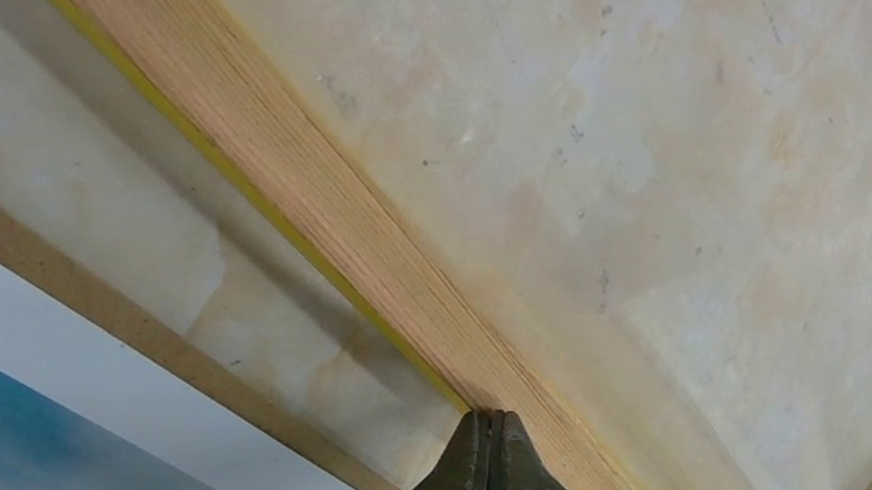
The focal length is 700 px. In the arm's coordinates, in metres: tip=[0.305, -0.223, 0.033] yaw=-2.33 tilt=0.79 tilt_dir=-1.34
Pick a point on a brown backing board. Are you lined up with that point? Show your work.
Brown backing board: pixel (41, 261)
Spot straight below the gripper: (453, 405)
Gap right in the picture: about -0.078 m
Gap up in the picture: about 0.039 m
Picture right, in the arm's axes = (cos(yaw), sin(yaw)) = (cos(-2.33), sin(-2.33)) = (-0.688, -0.725)
Picture up, in the arm's axes = (-sin(yaw), cos(yaw)) = (0.725, -0.688)
Move = gap right * picture right + gap up * picture up = -0.078 * (-0.688, -0.725) + 0.039 * (0.725, -0.688) = (0.082, 0.030) m
New position = tip + move = (0.305, -0.223) + (0.082, 0.030) = (0.387, -0.193) m
Length of the move = sqrt(0.082^2 + 0.030^2) = 0.087 m
Lined up (within 0.02 m)? 0.087 >= 0.02, so no
